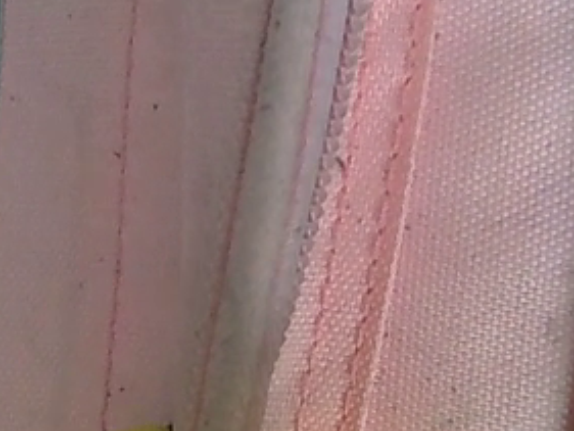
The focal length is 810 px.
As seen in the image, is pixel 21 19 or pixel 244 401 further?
pixel 21 19

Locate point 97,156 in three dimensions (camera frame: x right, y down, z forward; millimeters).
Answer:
(-25, -8, 104)

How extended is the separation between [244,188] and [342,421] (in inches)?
1.63

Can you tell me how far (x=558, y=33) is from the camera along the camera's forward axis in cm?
10.9

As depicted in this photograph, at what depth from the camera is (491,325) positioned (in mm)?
107

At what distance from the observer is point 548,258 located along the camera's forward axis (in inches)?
4.24

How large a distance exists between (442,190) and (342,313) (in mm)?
21

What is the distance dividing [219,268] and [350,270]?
1.07 inches

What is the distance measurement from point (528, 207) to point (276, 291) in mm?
43

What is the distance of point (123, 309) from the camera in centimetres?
10.3

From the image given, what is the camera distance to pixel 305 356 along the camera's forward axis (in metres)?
0.101

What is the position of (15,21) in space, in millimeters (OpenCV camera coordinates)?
(-38, -27, 109)

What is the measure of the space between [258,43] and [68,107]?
0.127 ft

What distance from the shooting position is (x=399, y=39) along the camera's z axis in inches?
4.10

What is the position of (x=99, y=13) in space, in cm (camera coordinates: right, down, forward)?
(-2.5, -2.7, 10.4)

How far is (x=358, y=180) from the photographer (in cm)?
10.2

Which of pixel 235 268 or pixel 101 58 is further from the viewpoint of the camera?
pixel 101 58

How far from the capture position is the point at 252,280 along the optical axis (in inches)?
3.08

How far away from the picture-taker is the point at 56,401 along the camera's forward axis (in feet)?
0.358

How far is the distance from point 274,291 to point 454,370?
3.7 cm

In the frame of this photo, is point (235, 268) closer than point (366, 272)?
Yes
